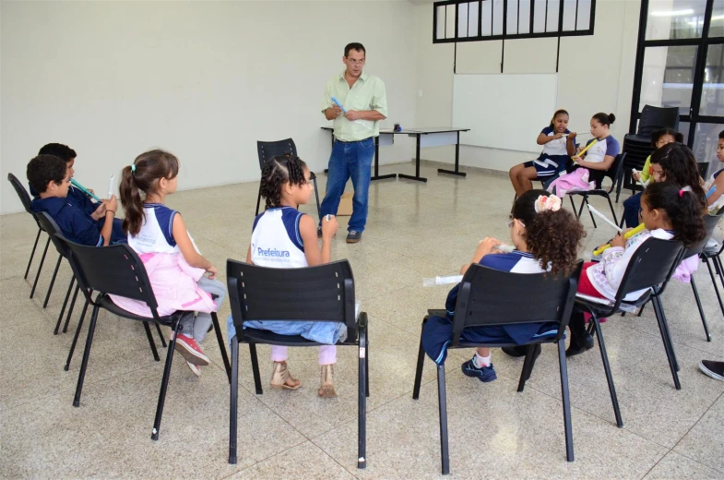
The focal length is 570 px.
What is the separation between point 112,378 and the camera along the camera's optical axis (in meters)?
2.49

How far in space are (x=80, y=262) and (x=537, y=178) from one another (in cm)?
418

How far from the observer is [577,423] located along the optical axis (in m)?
2.12

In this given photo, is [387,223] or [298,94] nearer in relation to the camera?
[387,223]

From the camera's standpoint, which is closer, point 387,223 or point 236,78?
point 387,223

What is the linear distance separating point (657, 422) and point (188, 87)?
611cm

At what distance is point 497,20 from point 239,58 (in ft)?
11.3

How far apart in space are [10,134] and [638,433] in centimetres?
607

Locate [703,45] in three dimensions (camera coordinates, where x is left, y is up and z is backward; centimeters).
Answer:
(-354, 202, -594)

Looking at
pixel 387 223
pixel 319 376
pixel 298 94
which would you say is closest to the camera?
pixel 319 376

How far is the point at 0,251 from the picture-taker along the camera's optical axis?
177 inches

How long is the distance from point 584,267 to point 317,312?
48.3 inches

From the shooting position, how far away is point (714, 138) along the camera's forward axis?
239 inches

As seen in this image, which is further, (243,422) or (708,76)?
(708,76)

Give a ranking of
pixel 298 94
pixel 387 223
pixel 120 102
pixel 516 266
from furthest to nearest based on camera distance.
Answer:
pixel 298 94, pixel 120 102, pixel 387 223, pixel 516 266

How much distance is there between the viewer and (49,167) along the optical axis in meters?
2.78

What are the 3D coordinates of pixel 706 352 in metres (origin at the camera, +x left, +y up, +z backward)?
(-1.62, -0.53, -2.69)

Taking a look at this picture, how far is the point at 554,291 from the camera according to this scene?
184cm

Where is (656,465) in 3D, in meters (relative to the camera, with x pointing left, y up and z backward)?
(-0.96, -0.74, -1.87)

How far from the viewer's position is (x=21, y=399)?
2.32m

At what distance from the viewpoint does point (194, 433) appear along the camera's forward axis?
2.08 metres

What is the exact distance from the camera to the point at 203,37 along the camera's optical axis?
6.71 meters

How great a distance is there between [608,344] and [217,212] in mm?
3983
